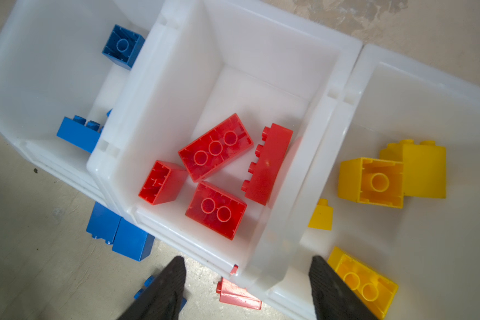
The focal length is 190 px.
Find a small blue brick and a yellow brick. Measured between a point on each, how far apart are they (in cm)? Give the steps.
Small blue brick: at (133, 240), depth: about 18.5 cm
Yellow brick: at (321, 217), depth: about 16.5 cm
Difference in the image plane: about 18.0 cm
Depth difference = 18.5 - 16.5 = 2.0 cm
Total distance = sqrt(difference in the image plane^2 + depth difference^2) = sqrt(18.0^2 + 2.0^2) = 18.1 cm
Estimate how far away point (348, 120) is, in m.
0.111
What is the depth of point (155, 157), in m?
0.155
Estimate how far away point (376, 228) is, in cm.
17.5
